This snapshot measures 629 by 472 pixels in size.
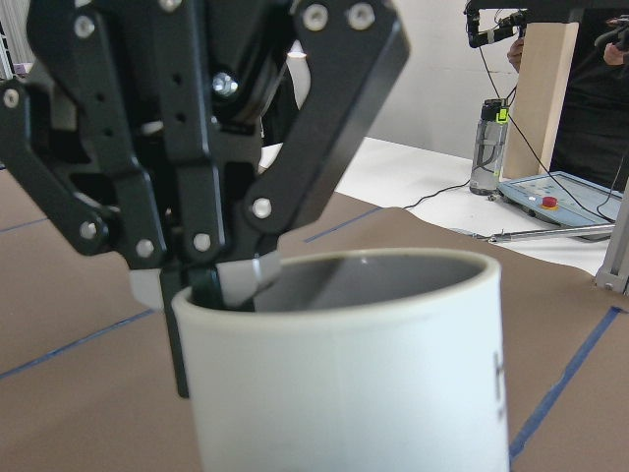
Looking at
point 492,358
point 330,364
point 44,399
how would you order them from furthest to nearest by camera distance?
1. point 44,399
2. point 492,358
3. point 330,364

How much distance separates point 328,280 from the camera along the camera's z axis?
16.2 cm

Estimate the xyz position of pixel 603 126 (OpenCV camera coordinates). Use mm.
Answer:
(871, -327, 1369)

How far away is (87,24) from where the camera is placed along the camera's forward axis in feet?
0.408

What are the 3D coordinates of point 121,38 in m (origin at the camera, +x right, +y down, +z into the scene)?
(-0.054, -0.055, 0.127)

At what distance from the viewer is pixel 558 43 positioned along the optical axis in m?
1.081

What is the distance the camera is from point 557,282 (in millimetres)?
596

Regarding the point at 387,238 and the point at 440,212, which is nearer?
the point at 387,238

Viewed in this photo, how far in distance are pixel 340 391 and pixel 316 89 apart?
70mm

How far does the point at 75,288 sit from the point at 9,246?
214 millimetres

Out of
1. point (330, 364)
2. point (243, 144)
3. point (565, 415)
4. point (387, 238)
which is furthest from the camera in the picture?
point (387, 238)

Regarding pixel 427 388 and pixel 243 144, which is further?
pixel 243 144

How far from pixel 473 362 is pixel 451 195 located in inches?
43.84

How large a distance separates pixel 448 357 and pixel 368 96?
64 millimetres

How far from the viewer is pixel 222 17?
11.8 cm

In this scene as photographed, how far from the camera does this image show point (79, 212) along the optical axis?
14.0 centimetres

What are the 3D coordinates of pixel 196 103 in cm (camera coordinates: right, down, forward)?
(-3.1, -3.4, 11.9)

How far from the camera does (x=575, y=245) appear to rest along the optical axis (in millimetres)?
900

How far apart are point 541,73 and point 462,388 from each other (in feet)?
4.036

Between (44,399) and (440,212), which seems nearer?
(44,399)

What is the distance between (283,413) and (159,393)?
384 millimetres

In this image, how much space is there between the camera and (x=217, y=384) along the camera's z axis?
10.5 centimetres

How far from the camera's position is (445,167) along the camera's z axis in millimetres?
1382
